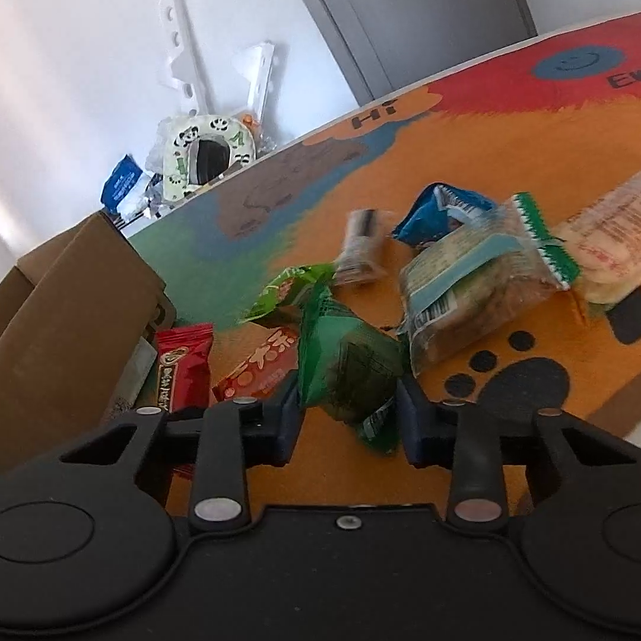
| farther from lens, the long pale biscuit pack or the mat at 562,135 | The mat. |
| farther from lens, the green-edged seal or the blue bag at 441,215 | The blue bag. |
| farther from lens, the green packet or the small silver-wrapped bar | The small silver-wrapped bar. |
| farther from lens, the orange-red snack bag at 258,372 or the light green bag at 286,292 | The light green bag. |
